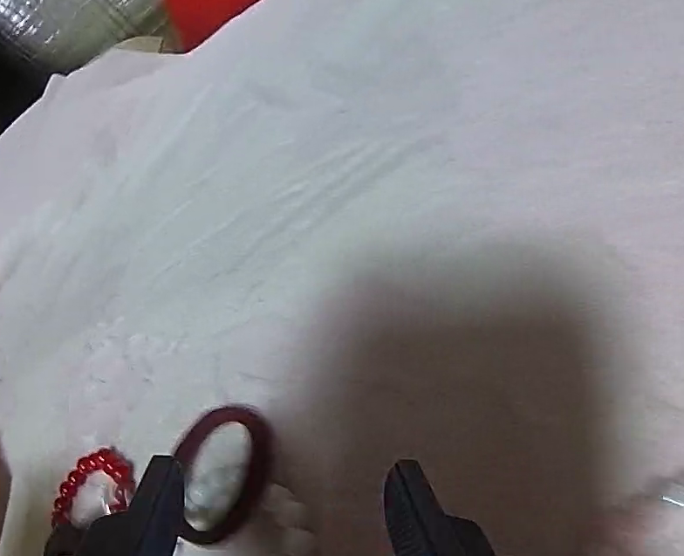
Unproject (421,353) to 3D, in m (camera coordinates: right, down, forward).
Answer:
(0.026, 0.024, 0.170)

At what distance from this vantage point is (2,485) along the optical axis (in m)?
0.29

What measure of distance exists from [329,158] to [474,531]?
0.651 ft

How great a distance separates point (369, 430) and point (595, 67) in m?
0.17

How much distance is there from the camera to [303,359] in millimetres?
194

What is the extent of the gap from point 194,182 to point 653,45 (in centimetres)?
27.0

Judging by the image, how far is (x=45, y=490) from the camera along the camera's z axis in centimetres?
25.3

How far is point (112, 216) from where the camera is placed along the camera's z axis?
1.266ft

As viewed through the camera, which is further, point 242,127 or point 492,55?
point 242,127

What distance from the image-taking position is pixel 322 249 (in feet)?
0.73

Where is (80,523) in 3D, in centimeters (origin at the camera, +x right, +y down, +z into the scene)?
(-12.6, 11.9, 21.9)

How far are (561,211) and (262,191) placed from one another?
15.6 cm

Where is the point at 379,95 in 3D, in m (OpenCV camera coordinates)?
(0.020, -0.092, 0.262)

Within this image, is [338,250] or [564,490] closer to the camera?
[564,490]

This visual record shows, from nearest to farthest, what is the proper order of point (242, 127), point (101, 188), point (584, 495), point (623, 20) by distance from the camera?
point (584, 495)
point (623, 20)
point (242, 127)
point (101, 188)

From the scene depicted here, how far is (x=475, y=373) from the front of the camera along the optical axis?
15.7cm

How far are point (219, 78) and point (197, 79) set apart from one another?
0.136 feet

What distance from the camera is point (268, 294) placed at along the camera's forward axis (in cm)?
22.4

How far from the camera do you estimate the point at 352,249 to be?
0.21m

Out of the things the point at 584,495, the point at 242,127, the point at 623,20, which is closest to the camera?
the point at 584,495

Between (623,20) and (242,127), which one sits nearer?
(623,20)

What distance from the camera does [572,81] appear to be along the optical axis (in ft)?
0.64
